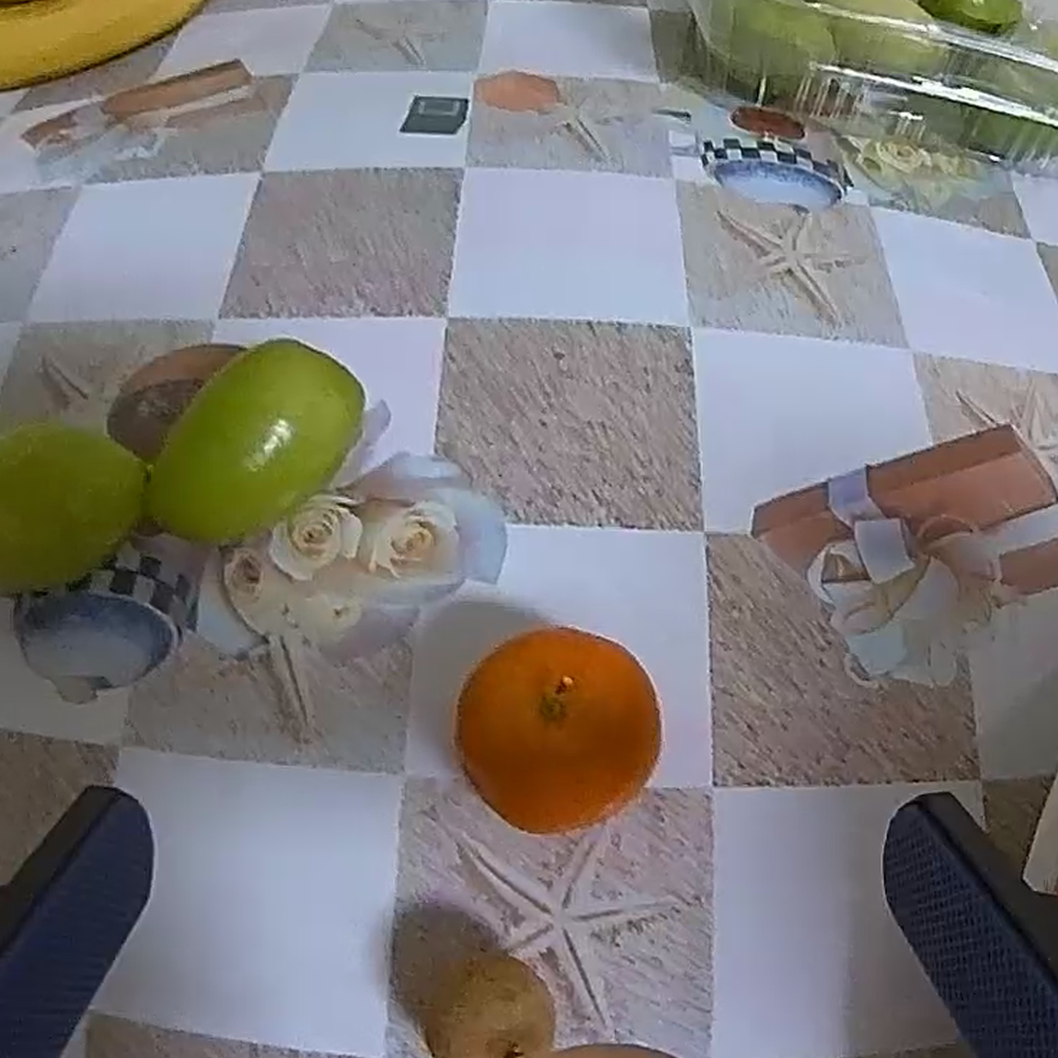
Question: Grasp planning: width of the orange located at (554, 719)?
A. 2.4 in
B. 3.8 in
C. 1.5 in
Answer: C. 1.5 in

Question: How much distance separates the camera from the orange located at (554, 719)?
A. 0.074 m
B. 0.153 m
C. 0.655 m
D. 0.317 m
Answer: B. 0.153 m

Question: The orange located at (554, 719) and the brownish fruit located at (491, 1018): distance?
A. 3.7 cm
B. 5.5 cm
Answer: B. 5.5 cm

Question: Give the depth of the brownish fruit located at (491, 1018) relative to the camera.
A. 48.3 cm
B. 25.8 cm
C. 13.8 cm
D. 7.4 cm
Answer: C. 13.8 cm

